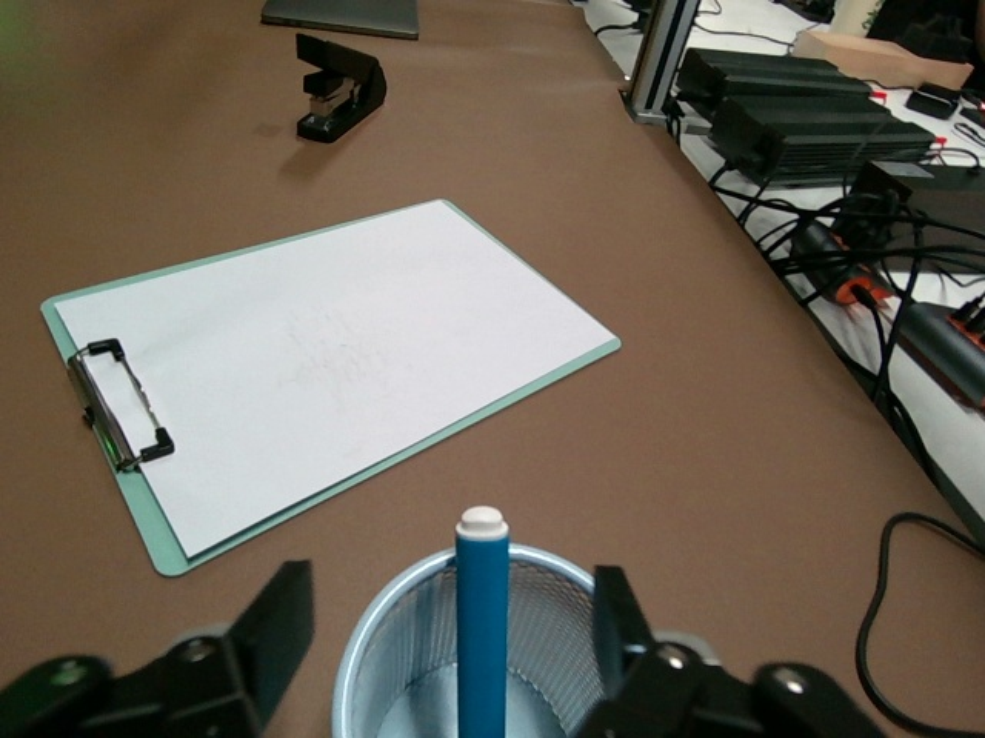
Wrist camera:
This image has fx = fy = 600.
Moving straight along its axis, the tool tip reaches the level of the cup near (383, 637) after 1.4 cm.
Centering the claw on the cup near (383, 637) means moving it 2.3 cm to the left and 2.3 cm down.
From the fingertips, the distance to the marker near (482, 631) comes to 1.7 cm.
